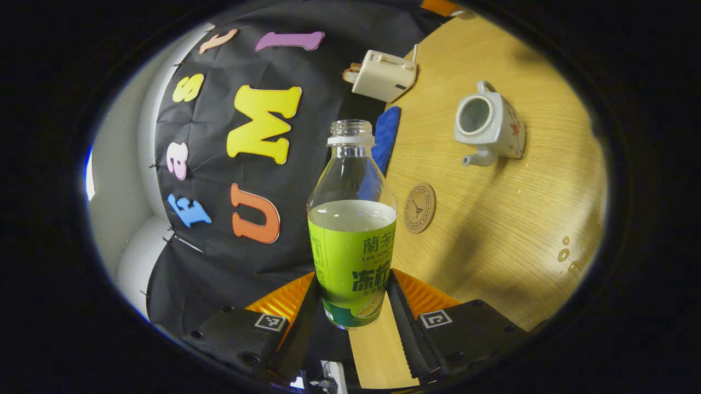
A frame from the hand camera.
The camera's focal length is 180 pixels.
Give me the range from the camera to the spot at pixel (x=270, y=94).

roughly 18.2 in

Which one is more distant from the lens: the spot at pixel (x=245, y=273) or the spot at pixel (x=314, y=284)?

the spot at pixel (x=245, y=273)

How far is the spot at pixel (x=286, y=109) from me, looking through this camera?

roughly 19.3 in

Relative to the camera, is the spot at pixel (x=383, y=70) nearer than the spot at pixel (x=421, y=75)?

yes

Tell me the distance between the spot at pixel (x=421, y=75) and the spot at pixel (x=383, y=70).

roughly 5.9 in

Please tell me the depth of the spot at pixel (x=498, y=225) as seen from the camera.

roughly 5.3 in

Can you measure the spot at pixel (x=245, y=273) to the spot at pixel (x=314, y=284)?

roughly 35.9 in

